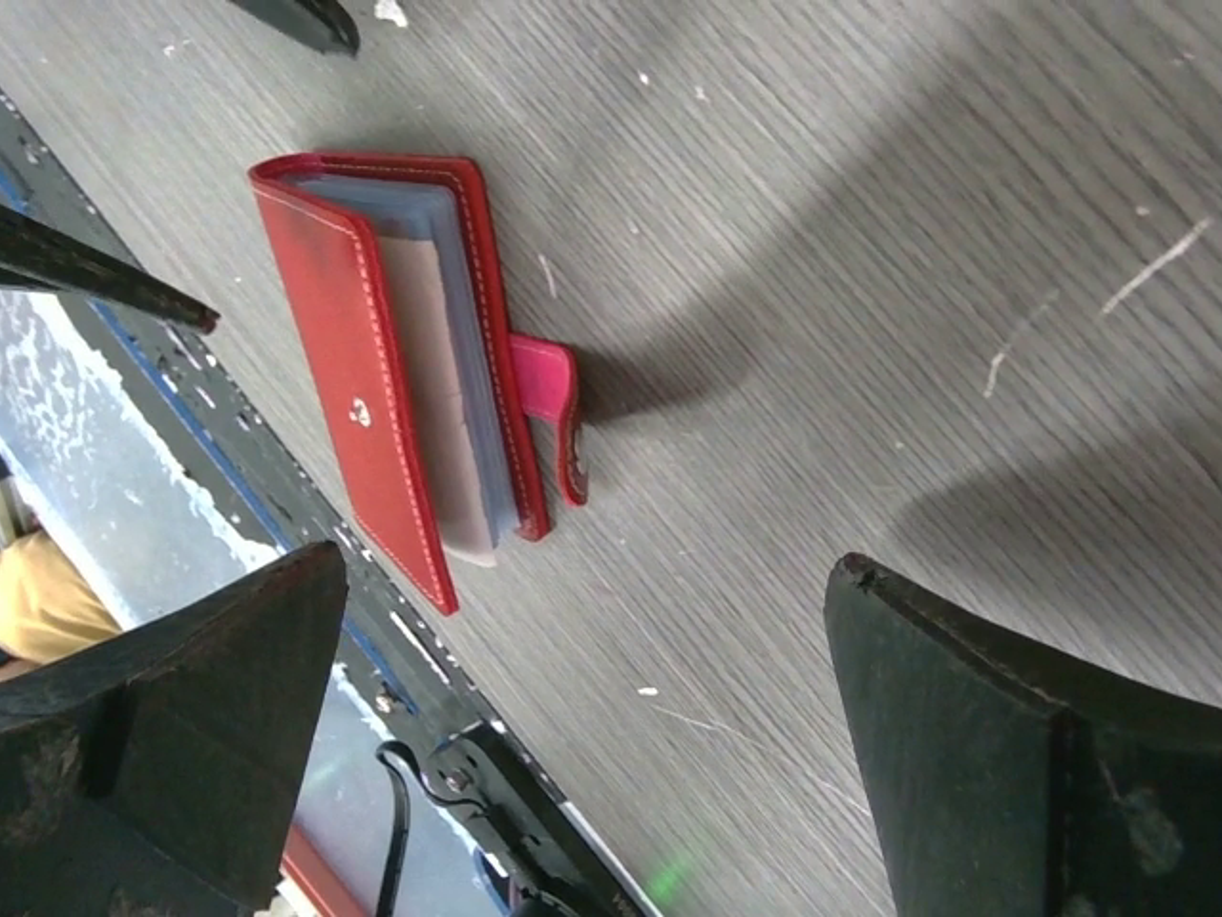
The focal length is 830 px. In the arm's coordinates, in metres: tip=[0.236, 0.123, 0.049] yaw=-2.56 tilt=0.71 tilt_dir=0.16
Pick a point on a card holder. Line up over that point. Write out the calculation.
Card holder: at (323, 234)
Going straight down, the gripper lands at: (711, 459)
Error right in the image: about -0.082 m
Error up in the image: about 0.041 m
Image right, in the arm's axes = (cos(yaw), sin(yaw)) = (cos(-2.56), sin(-2.56)) = (-0.836, -0.549)
Image up, in the arm's axes = (-sin(yaw), cos(yaw)) = (0.549, -0.836)
Move = error right * image right + error up * image up = -0.082 * (-0.836, -0.549) + 0.041 * (0.549, -0.836) = (0.091, 0.011) m
Goal = tip + move = (0.236, 0.123) + (0.091, 0.011) = (0.327, 0.134) m
Length of the move = sqrt(0.091^2 + 0.011^2) = 0.092 m
Lined up to begin with (within 0.02 m)? 0.092 >= 0.02, so no
